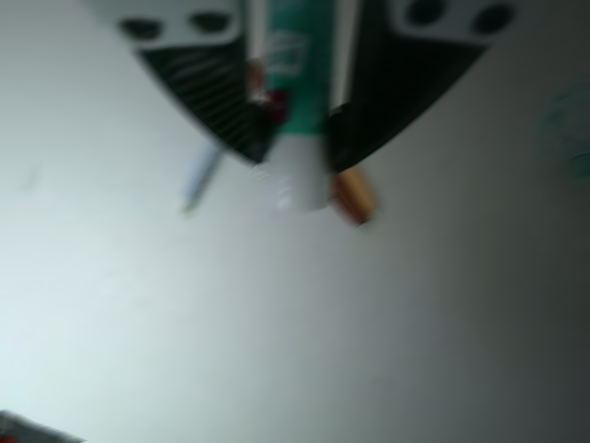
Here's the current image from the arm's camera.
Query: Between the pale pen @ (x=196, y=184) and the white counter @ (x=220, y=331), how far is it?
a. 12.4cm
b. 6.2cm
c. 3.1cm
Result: a.
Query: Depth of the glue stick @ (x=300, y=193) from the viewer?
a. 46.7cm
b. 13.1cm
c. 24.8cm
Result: b.
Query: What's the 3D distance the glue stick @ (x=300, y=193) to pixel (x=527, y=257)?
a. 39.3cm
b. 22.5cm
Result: b.
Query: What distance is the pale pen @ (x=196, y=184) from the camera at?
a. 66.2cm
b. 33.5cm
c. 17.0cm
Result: b.
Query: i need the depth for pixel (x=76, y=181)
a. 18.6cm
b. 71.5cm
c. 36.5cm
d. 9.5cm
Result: c.
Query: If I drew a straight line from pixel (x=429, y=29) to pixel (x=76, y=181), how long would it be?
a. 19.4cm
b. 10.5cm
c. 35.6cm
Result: c.
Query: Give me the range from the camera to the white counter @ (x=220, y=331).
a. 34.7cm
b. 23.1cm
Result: a.
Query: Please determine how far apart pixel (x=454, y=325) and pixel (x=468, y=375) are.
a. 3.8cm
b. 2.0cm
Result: a.
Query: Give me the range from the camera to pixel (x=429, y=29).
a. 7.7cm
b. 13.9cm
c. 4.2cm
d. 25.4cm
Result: a.
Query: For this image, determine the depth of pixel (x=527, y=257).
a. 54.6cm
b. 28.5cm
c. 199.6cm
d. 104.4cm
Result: b.
